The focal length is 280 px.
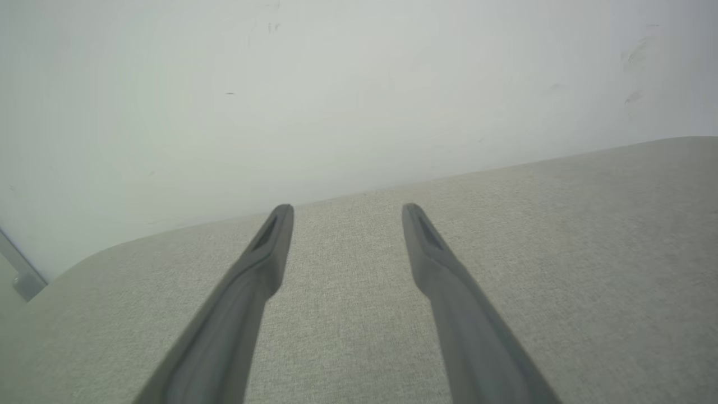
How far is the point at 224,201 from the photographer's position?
606 millimetres

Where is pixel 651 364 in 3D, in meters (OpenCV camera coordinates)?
(0.178, 0.104, 0.153)

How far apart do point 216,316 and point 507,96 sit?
2.132 feet

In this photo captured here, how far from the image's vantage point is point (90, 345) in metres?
0.237

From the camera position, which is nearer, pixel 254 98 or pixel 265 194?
pixel 254 98

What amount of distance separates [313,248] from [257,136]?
333 millimetres

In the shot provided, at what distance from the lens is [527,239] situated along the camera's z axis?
26.3 cm

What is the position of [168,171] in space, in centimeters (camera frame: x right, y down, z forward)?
(-39.0, -4.4, 56.3)

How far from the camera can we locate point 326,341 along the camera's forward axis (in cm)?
20.5

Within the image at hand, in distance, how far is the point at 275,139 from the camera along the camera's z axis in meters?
0.556

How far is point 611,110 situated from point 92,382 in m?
0.947

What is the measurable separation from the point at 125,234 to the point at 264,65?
508mm

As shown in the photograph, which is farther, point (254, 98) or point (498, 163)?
point (498, 163)

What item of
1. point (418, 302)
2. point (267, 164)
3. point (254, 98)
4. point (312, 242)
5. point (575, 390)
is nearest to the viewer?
point (575, 390)

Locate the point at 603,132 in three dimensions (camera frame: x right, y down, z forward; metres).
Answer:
(0.579, -0.141, 0.628)

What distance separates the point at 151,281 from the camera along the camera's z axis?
30.8 centimetres

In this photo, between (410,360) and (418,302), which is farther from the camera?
(418,302)

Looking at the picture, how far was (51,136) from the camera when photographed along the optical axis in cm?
50.5

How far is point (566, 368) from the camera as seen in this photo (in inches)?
6.36

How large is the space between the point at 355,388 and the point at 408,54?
1.695ft

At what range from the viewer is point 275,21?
46.3 cm

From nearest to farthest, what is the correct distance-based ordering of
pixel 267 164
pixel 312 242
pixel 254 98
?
pixel 312 242, pixel 254 98, pixel 267 164

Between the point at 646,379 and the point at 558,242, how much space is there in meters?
0.123
